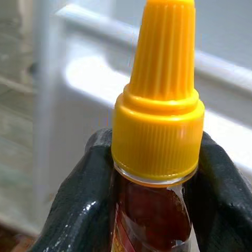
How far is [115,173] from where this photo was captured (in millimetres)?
67

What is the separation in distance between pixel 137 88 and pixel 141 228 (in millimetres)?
46

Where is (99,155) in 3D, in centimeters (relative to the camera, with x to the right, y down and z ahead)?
(-0.8, 0.9, 6.8)

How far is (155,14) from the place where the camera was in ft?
0.178

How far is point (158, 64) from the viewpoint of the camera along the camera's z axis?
55 mm

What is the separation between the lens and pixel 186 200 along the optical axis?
71mm

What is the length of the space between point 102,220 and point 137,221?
0.016 meters

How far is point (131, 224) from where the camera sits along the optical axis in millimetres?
72

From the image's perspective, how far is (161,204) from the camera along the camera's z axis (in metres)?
0.065

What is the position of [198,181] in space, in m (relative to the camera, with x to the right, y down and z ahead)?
(0.023, 0.018, 0.068)

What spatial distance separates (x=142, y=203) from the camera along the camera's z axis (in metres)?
0.065

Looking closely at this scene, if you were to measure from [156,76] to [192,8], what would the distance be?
20 mm

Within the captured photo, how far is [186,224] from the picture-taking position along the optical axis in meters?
0.073

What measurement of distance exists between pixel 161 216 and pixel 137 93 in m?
0.039

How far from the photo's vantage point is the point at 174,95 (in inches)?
2.21

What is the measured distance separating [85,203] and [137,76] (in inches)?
1.42

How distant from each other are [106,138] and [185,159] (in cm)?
3.0

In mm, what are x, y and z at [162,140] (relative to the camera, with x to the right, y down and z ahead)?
(10, 4, 56)
